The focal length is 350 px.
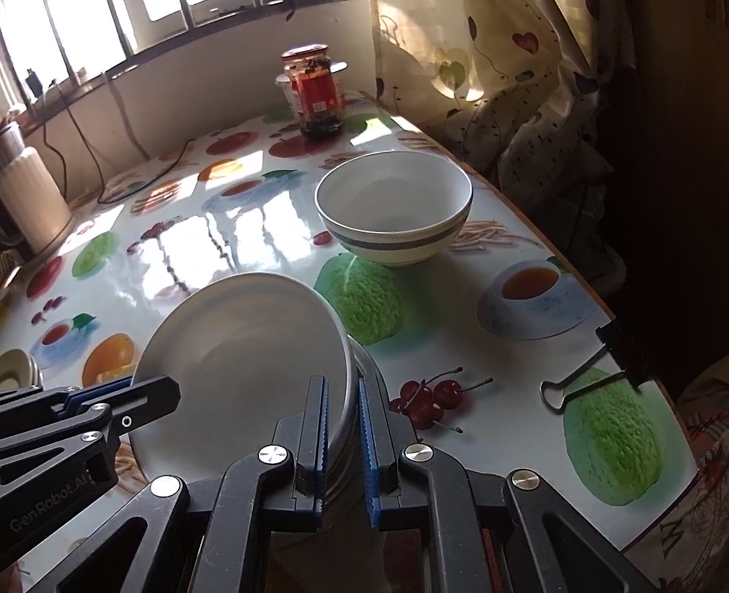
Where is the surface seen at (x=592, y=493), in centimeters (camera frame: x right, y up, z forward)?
(12.7, -10.6, 13.6)

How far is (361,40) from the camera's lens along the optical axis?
568mm

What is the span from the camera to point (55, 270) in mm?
357

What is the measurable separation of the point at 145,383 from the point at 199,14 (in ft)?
2.369

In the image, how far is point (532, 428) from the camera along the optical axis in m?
0.171

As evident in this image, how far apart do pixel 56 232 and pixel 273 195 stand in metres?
0.411

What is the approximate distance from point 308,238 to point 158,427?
0.691 ft

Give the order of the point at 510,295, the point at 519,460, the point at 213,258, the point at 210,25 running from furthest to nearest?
the point at 210,25
the point at 213,258
the point at 510,295
the point at 519,460

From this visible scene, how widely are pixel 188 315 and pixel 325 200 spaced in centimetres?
13.5

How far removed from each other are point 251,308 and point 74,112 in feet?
2.434

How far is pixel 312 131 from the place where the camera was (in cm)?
45.2

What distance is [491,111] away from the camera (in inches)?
19.69

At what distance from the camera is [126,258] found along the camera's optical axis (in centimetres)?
33.7

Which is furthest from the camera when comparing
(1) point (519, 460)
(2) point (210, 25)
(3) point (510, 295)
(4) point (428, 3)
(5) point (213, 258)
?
(2) point (210, 25)

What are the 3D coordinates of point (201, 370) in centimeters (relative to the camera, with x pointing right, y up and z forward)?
(-8.2, -3.8, 16.0)

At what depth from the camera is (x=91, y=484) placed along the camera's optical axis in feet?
0.213

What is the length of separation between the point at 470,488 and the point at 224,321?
13.9 cm

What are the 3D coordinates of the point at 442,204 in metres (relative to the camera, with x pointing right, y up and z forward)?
(0.060, 0.070, 0.256)

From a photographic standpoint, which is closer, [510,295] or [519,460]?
[519,460]

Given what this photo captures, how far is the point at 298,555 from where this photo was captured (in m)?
0.140

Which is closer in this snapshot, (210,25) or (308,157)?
(308,157)

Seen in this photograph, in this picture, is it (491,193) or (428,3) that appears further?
(428,3)

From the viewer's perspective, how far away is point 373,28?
1.607ft
